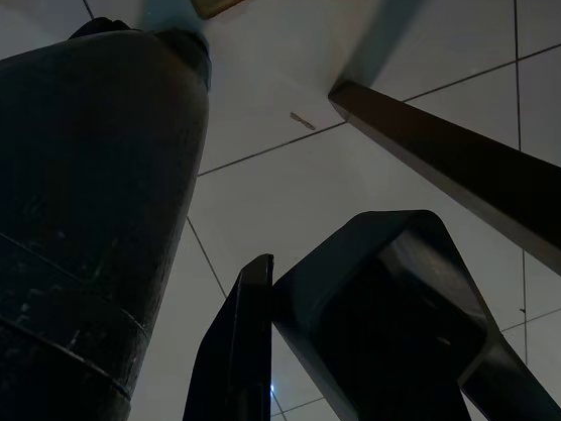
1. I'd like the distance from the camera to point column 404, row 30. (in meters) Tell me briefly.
Depth: 0.563 m.
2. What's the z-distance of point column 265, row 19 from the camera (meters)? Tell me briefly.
Roughly 0.537 m.
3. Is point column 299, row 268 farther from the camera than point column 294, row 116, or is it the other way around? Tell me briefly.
Point column 294, row 116 is deeper.
